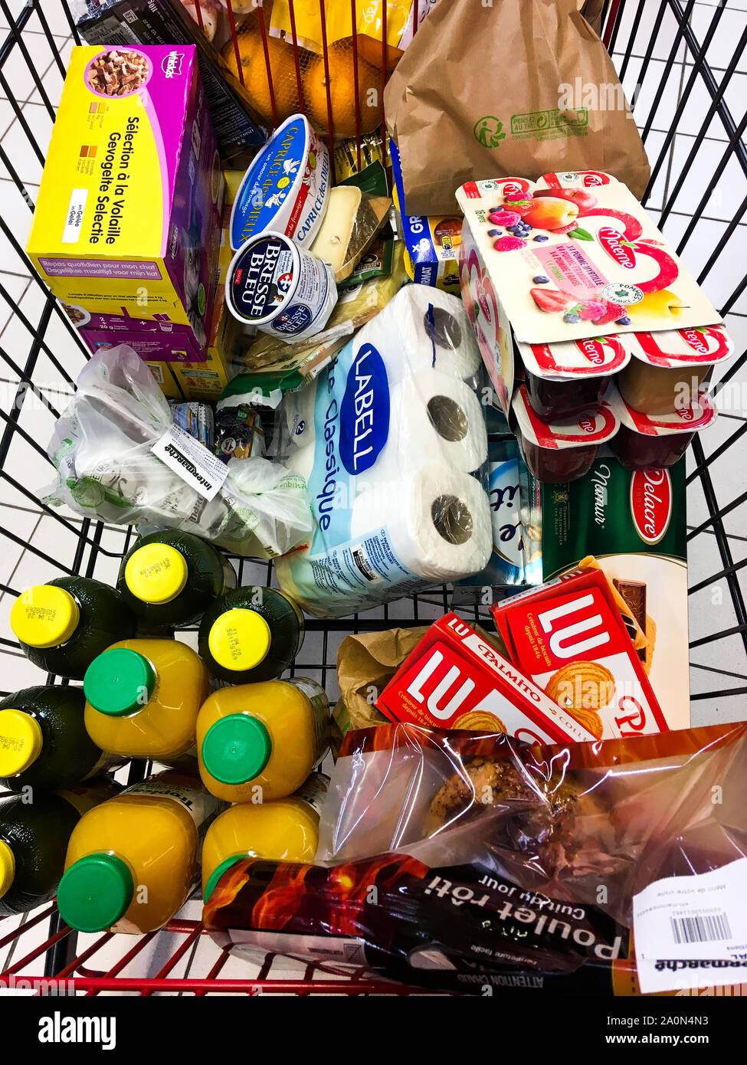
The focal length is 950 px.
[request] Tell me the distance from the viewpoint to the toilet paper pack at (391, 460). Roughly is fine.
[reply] Approximately 733 millimetres
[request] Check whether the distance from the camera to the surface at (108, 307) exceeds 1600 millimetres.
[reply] Nope
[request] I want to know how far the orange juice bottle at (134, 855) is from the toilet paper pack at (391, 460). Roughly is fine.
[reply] Approximately 338 millimetres
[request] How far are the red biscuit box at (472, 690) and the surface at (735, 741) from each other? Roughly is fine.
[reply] Approximately 181 millimetres
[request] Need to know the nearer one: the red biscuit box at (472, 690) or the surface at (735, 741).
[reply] The surface at (735, 741)
